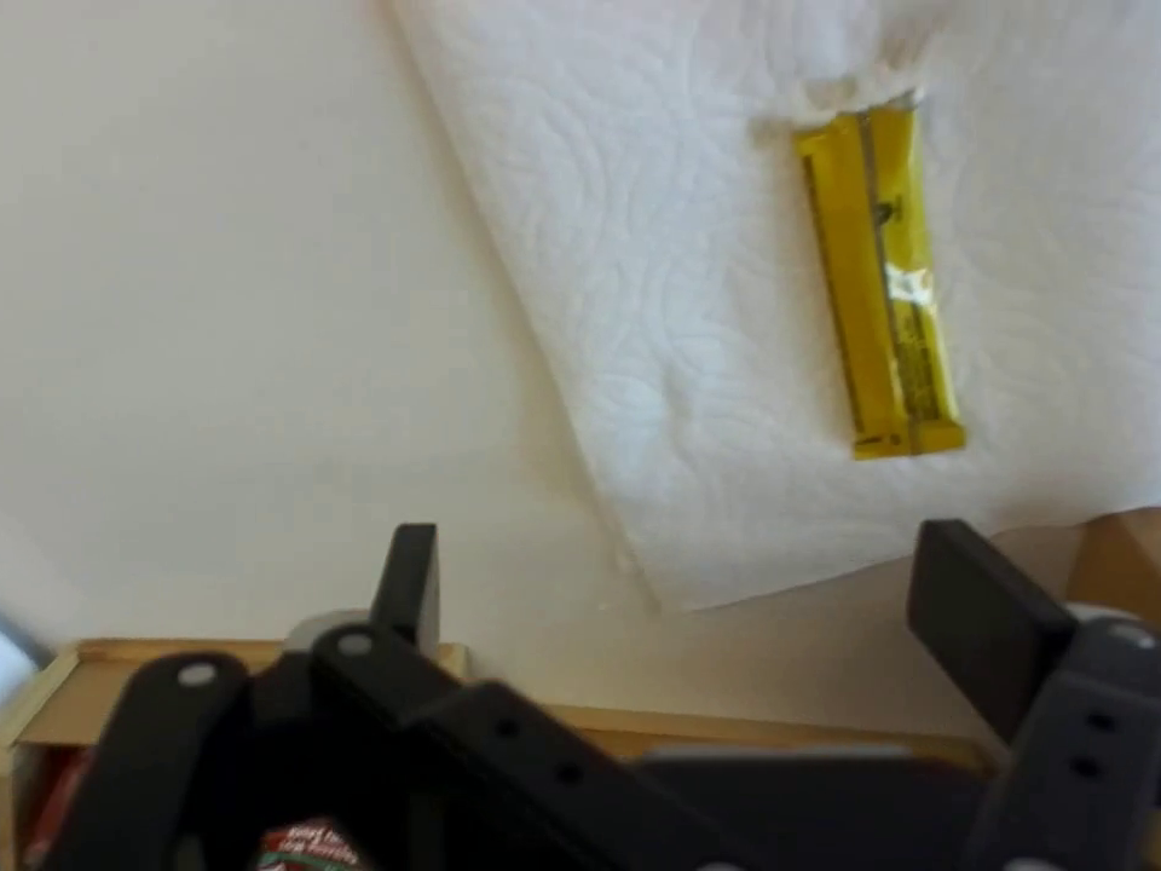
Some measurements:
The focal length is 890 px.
1. Measure the yellow sachet at (859, 153) for me, longest side. Use centimetres.
9.3 cm
2. Estimate the true distance between the yellow sachet at (859, 153) and the white paper towel at (1101, 98). Use centimetres.
5.2 cm
3. How far from the camera would you say the white paper towel at (1101, 98) is, in centimetres?
20.1 cm
